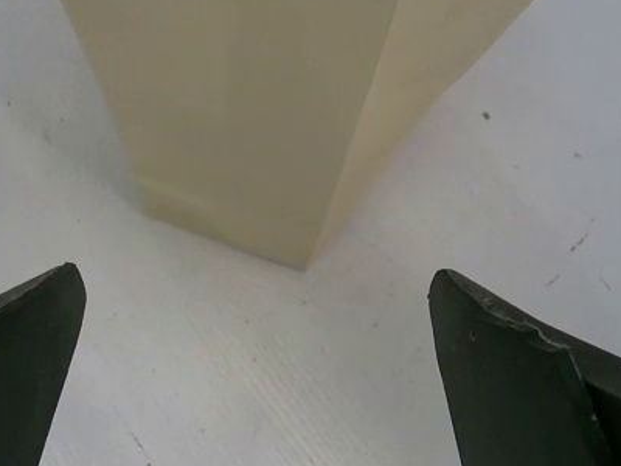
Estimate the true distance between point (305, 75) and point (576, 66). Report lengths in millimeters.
346
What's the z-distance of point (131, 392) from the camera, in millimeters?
351
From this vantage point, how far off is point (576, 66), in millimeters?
483
